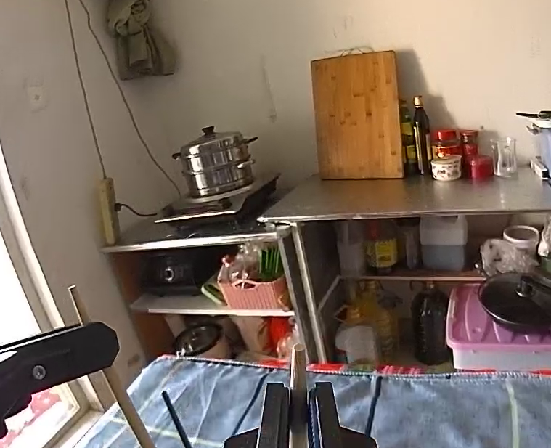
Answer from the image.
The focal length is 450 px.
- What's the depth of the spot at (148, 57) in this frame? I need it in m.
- 1.67m
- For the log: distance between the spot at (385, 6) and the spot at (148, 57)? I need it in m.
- 0.92m
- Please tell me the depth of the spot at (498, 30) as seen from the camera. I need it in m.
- 1.25m
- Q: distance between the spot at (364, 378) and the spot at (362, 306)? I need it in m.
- 1.06m
